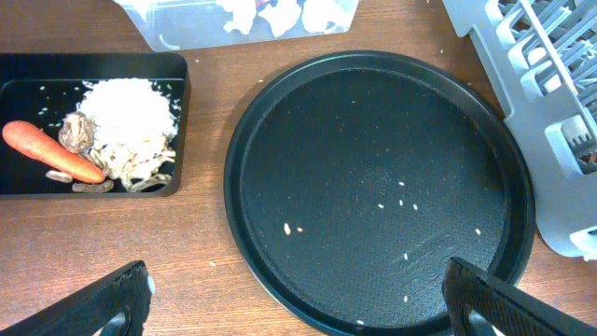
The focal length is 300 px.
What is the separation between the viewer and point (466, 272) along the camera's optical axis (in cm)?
8.3

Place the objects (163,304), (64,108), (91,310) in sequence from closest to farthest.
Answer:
(91,310) → (163,304) → (64,108)

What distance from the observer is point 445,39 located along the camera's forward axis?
0.460m

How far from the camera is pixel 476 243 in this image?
34.8 cm

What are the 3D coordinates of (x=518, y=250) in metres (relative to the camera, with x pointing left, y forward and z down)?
(-0.246, 0.340, 0.093)

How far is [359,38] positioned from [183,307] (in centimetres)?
42.4

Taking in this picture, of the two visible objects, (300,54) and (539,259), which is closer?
(539,259)

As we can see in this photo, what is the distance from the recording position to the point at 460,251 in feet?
1.128

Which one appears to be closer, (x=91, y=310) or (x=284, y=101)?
(x=91, y=310)

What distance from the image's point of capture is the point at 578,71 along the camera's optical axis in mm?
408

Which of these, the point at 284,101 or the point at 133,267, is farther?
the point at 284,101

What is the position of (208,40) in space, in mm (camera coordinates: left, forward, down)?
(131, 426, -181)

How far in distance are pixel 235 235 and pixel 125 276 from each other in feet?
0.819

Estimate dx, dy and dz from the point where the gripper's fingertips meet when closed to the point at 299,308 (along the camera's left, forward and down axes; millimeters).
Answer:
(0, 212, 108)

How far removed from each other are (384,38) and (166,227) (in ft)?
1.312

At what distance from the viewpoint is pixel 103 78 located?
1.348 ft

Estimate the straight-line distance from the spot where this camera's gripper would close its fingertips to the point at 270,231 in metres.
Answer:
0.253

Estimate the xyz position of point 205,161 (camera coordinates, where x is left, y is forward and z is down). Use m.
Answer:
(0.118, 0.374, -0.009)

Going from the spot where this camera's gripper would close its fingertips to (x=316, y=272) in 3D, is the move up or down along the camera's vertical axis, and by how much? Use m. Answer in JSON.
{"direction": "down", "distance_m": 0.079}

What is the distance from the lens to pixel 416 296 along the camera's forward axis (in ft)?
1.067

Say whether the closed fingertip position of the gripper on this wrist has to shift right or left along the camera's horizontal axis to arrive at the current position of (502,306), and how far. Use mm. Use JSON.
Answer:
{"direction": "right", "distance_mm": 47}

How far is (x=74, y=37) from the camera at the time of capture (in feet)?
1.441

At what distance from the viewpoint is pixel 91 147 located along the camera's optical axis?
1.193 feet

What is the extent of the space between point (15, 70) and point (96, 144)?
161 millimetres

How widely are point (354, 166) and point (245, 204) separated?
140mm

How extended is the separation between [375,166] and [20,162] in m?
0.430

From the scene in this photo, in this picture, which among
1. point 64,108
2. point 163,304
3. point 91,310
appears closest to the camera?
point 91,310
